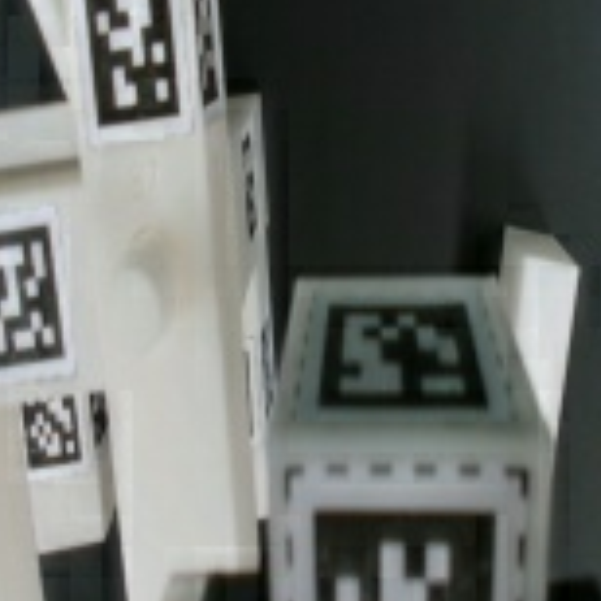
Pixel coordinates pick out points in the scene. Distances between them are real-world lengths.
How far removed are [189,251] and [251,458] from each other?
0.133 ft

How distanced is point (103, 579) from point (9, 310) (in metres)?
0.142

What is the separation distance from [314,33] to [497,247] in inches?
3.62

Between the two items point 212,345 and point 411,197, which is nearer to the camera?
point 212,345

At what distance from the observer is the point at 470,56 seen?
24.4 centimetres

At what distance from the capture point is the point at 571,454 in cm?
26.7

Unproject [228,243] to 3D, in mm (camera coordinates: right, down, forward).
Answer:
(-19, -8, 164)

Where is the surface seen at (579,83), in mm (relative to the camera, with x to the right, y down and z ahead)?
(114, -50, 243)

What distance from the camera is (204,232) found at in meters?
0.157

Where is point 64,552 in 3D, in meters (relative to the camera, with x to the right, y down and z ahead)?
(-0.105, 0.063, 0.287)

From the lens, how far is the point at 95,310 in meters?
0.164

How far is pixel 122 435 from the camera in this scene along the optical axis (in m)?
0.166

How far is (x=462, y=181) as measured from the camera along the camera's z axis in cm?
25.1

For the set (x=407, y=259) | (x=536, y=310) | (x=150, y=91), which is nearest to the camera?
(x=150, y=91)

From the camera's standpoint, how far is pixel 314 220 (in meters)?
0.258

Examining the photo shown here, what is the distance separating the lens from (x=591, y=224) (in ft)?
0.823

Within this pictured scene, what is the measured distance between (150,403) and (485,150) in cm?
15.2

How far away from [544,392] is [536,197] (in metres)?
0.049

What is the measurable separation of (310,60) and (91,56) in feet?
0.365

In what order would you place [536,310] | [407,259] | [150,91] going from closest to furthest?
[150,91] < [536,310] < [407,259]

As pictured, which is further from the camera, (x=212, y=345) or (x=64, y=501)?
(x=64, y=501)

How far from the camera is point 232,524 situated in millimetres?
168

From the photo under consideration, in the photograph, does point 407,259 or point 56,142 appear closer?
point 56,142
